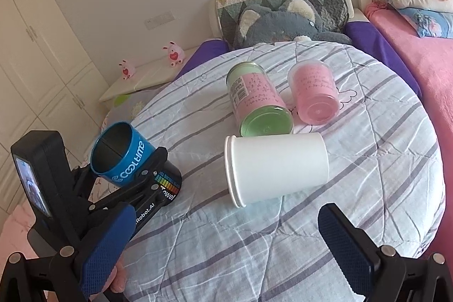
<question>Mirror this picture across its horizontal midline: is the pink cup at pixel <311, 80> now right or left of centre?</question>
<answer>Right.</answer>
<question>If the arm reached for the image centre instead of the grey plush bear, which way would it be off from the grey plush bear, left or right?</question>
<answer>Left.</answer>
<question>After exchanging the positions of the pink cup at pixel <311, 80> and the grey plush bear, would the camera see the grey plush bear as the nearer of the two?</question>
<answer>Yes.</answer>
<question>To focus on the grey plush bear instead of the white paper cup at pixel <264, 166>, should a photographer set the lens farther or nearer?</question>
<answer>Farther.</answer>
